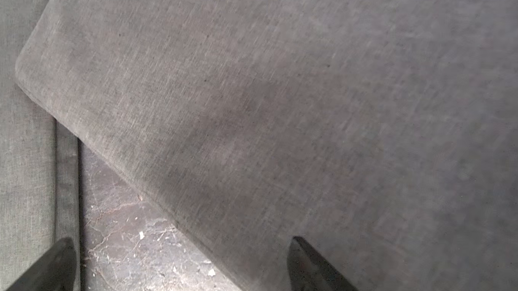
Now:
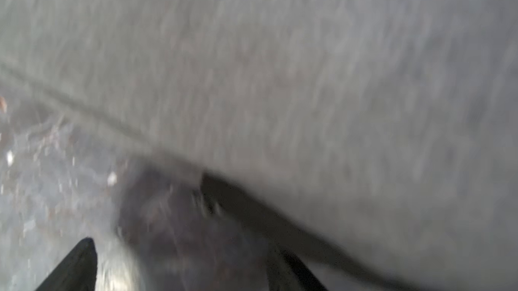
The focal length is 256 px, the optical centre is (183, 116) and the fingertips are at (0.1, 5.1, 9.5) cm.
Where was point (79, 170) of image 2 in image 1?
[188, 258]
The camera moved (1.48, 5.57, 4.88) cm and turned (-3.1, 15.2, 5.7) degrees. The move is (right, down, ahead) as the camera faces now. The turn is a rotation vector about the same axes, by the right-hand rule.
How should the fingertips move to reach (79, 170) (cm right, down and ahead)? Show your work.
In image 1: (188, 258)
Lens distortion: small, but non-square pixels can throw off triangulation
Estimated depth ≈ 11.7 cm
Right of the camera ≈ -4.8 cm
Down from the camera ≈ 2.3 cm
From the fingertips = (right, down, depth) − fingertips = (-4.8, 2.3, 11.7) − (0.1, 5.1, 9.5) = (-4.9, -2.8, 2.2) cm
Between the fingers? no
